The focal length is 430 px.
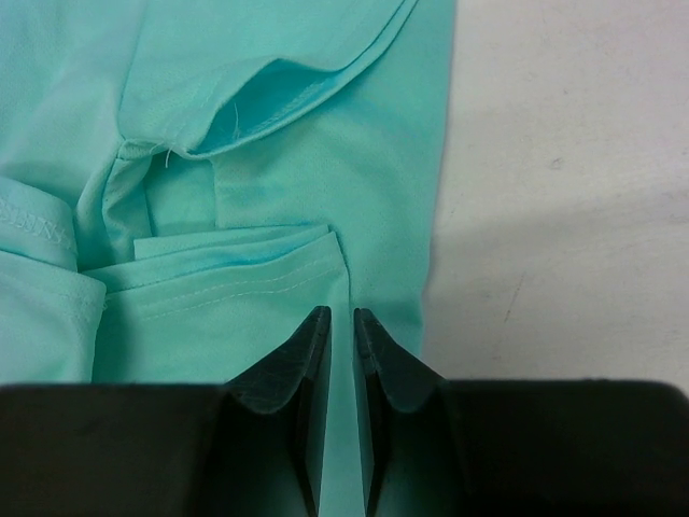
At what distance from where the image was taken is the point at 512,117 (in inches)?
7.04

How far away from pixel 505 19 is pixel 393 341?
0.162 metres

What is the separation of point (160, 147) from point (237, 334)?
80 mm

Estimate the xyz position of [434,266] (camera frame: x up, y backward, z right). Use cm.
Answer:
(-0.4, -17.4, 3.8)

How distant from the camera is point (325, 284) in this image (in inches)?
6.81

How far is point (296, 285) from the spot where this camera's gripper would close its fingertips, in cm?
3.1

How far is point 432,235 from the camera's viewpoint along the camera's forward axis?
0.578ft

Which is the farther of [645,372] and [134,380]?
[134,380]

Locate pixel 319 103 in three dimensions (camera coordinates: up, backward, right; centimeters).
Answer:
(6.2, -17.2, -0.9)

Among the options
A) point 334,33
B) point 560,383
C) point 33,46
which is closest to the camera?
point 560,383

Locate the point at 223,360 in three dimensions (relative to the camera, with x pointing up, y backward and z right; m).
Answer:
(-0.044, -0.181, -0.051)

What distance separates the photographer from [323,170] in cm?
17.5

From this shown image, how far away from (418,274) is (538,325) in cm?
5.0

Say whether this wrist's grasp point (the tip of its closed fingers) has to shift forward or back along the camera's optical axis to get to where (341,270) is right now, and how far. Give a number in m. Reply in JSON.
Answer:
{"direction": "forward", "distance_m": 0.022}

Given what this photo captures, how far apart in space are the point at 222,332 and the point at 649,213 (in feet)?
0.588

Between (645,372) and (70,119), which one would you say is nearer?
(645,372)

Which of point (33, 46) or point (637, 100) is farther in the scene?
point (33, 46)

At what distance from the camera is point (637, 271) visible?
16.1 cm

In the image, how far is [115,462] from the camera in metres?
0.030

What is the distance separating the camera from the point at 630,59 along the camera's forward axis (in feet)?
0.577

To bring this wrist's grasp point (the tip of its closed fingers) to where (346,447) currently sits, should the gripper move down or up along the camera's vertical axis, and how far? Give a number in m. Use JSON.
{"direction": "down", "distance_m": 0.057}

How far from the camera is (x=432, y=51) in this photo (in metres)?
0.181

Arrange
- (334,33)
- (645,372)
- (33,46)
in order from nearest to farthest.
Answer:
(645,372) → (334,33) → (33,46)

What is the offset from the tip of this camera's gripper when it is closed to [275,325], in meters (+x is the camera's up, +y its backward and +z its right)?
(-0.010, -0.027, -0.025)

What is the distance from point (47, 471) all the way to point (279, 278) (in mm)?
146

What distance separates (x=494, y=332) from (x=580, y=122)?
94 mm

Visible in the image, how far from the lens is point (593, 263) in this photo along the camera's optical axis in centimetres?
16.4
